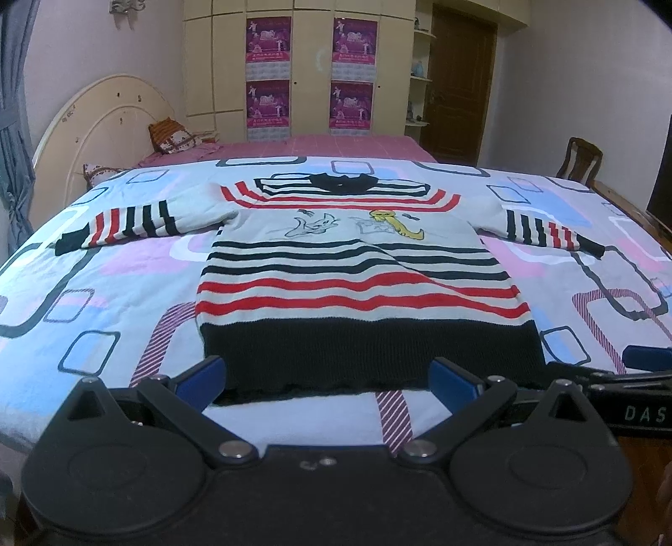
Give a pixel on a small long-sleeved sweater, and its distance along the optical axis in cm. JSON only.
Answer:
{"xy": [357, 290], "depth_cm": 37.3}

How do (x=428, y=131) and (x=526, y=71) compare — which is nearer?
(x=526, y=71)

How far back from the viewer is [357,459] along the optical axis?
0.186ft

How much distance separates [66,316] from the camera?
302 mm

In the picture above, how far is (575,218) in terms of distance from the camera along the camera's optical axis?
65.9cm

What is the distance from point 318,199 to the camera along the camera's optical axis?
1.964 feet

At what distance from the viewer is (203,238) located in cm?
47.0

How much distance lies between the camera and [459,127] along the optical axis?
309.9 cm

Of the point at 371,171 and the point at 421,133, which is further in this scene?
the point at 421,133

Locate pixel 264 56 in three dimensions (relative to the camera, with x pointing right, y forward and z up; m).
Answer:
(-0.567, 2.146, 2.007)

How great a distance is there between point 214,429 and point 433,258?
1.395 feet

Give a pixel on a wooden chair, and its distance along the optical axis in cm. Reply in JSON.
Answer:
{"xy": [580, 158], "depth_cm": 181.9}

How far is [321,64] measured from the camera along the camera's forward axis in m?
2.262

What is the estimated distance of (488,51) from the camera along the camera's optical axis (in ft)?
8.142

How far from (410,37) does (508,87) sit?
4.340 ft

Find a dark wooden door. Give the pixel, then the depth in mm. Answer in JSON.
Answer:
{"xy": [460, 80], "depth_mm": 2726}

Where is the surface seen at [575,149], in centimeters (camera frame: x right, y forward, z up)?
(209.0, 185.6, 116.9)

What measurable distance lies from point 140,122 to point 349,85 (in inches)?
70.93

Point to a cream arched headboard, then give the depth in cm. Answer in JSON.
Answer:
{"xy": [97, 126], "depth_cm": 109.1}

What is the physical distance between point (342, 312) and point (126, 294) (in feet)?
0.922

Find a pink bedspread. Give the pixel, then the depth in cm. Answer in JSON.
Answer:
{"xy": [328, 145], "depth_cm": 190.1}

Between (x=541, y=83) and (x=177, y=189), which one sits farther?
(x=541, y=83)
